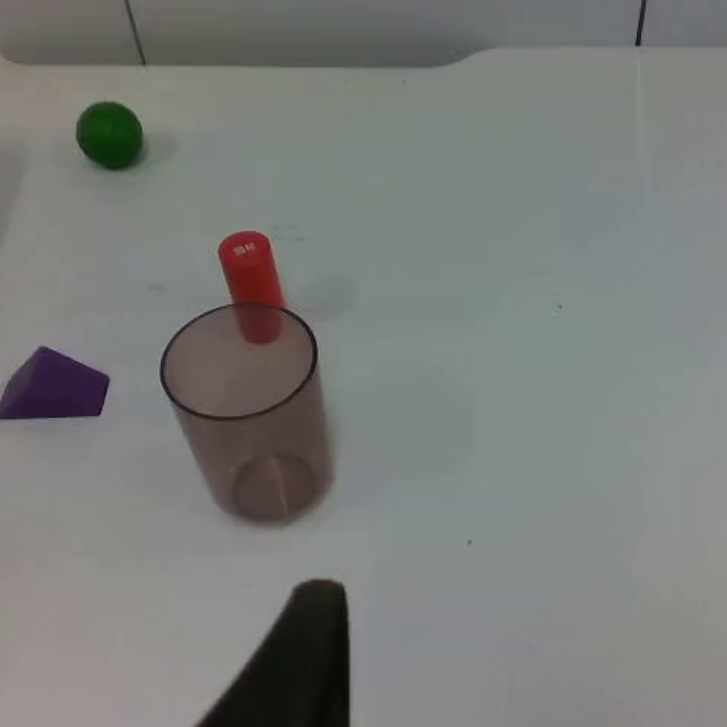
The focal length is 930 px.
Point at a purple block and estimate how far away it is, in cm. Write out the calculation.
Location: (51, 387)
Edge pixels: (50, 349), (53, 416)
Size in pixels = √((53 - 50)² + (416 - 349)²) = 67 px
Actual size ≈ 3.7 cm
Depth = focal length × actual size / size in pixels = 930 × 3.7 / 67 = 51.4 cm
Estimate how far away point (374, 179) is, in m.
0.644
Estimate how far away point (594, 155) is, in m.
0.646
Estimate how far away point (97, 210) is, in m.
0.642
